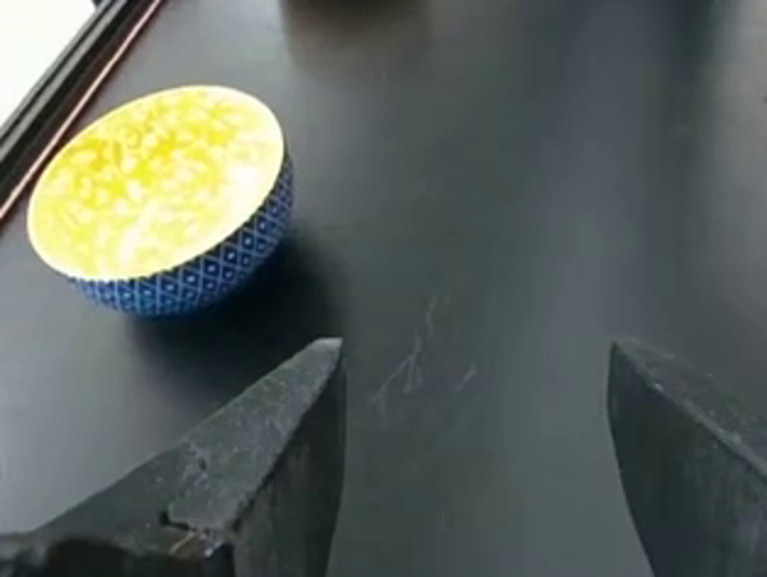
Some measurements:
<question>To grasp the orange-yellow bowl, what opening width is needed?</question>
<answer>116 mm.</answer>
<question>Guess how far the orange-yellow bowl is from the lens.</question>
<answer>409 mm.</answer>
